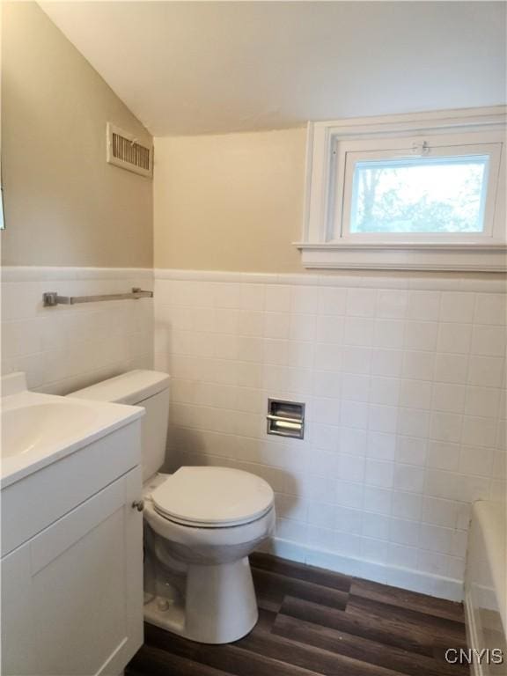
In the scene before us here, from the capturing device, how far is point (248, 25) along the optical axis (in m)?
1.38

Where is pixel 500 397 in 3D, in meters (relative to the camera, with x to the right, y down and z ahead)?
(0.91, 0.22, 1.63)

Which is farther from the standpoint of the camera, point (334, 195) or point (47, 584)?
point (334, 195)

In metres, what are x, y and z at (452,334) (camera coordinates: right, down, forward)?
(0.75, -0.01, 1.66)

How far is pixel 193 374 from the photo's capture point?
2.06m

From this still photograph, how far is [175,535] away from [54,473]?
0.61 meters

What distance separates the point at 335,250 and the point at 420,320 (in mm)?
424

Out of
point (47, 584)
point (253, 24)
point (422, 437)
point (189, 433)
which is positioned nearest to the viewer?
point (47, 584)

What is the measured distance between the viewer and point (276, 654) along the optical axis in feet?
4.96

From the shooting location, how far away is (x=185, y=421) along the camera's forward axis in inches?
82.8

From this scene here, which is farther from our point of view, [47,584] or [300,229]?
[300,229]

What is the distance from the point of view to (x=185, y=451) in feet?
6.95

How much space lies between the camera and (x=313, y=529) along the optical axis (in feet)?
6.41

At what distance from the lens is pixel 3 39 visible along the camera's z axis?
127 centimetres

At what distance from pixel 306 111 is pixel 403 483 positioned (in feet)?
4.95

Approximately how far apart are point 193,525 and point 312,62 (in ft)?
5.18

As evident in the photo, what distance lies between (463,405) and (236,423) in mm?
948

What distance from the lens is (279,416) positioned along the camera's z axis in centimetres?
196

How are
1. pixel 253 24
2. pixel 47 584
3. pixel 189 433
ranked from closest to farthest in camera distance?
pixel 47 584 → pixel 253 24 → pixel 189 433

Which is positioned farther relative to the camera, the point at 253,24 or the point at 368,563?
the point at 368,563

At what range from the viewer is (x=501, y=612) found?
3.77ft

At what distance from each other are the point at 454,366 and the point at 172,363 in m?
1.22

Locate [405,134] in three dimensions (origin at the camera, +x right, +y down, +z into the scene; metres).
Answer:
(0.57, -0.76, 1.66)
